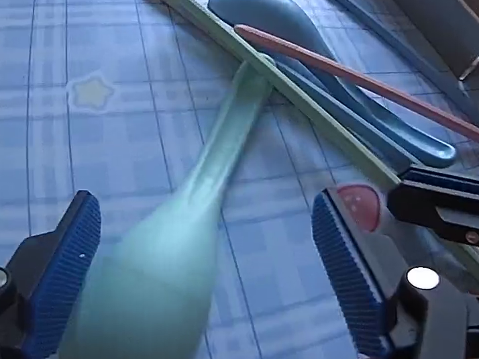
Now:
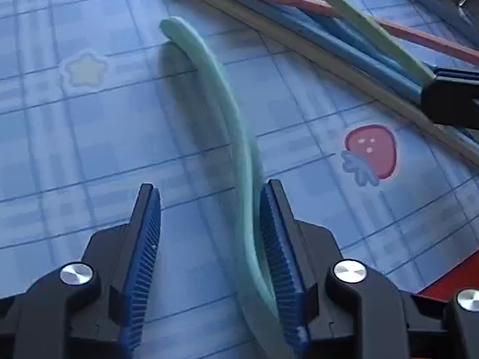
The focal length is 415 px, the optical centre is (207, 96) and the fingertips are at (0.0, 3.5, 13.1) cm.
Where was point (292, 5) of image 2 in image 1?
[297, 59]
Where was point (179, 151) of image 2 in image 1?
[170, 185]
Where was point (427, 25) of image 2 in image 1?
[425, 94]
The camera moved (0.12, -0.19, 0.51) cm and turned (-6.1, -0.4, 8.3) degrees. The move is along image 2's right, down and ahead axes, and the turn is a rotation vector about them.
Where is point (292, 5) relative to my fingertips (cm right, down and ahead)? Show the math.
Match in image 1: (297, 59)
Lens distortion: small
Without the rotation = (297, 59) rotated by (6.1, 0.4, -8.3) degrees = (292, 1)
Shift in y = 1 − 5 = -4 px, too small to triangulate
Depth by eye ≈ 18.0 cm
Right of the camera ≈ 3.8 cm
Down from the camera ≈ -4.1 cm
From the fingertips = (right, down, depth) − fingertips = (3.8, -4.1, 18.0) − (0.0, 3.5, 13.1) = (3.8, -7.6, 4.9) cm
Between the fingers? no
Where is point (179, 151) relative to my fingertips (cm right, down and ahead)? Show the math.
Match in image 1: (170, 185)
Lens distortion: small
Without the rotation = (170, 185) rotated by (6.1, 0.4, -8.3) degrees = (183, 144)
Shift in y = 144 − 151 = -7 px, too small to triangulate
Depth by eye ≈ 14.5 cm
Right of the camera = (x − centre x) × depth / focal length = (179 − 207) × 14.5 / 415 = -1.0 cm
Down from the camera = (y − centre y) × depth / focal length = (151 − 96) × 14.5 / 415 = 1.9 cm
From the fingertips = (right, down, depth) − fingertips = (-1.0, 1.9, 14.5) − (0.0, 3.5, 13.1) = (-1.0, -1.6, 1.4) cm
Between the fingers? no
